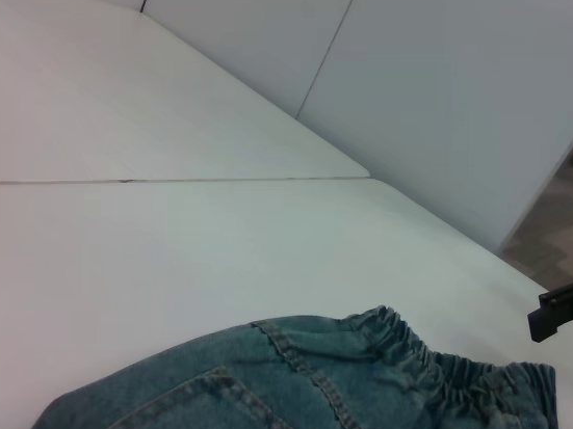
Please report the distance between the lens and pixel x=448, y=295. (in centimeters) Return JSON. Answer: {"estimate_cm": 63.3}
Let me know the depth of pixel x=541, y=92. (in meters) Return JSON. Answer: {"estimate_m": 0.819}
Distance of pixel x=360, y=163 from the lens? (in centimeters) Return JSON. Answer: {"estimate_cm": 97.3}
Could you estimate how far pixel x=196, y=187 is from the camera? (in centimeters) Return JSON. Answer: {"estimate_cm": 59.7}
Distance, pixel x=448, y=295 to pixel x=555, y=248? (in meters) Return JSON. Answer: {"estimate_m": 2.331}
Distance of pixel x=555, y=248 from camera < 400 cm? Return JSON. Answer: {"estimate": true}
